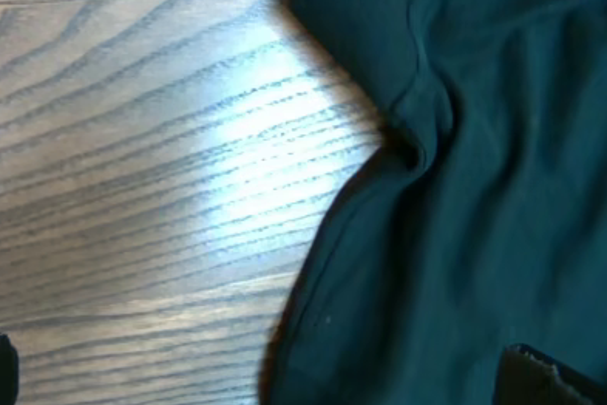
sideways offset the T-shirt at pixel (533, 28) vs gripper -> 122 millimetres to the right
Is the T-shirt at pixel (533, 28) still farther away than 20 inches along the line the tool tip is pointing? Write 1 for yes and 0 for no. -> 0
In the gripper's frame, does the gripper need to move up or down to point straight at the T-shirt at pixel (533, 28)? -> up
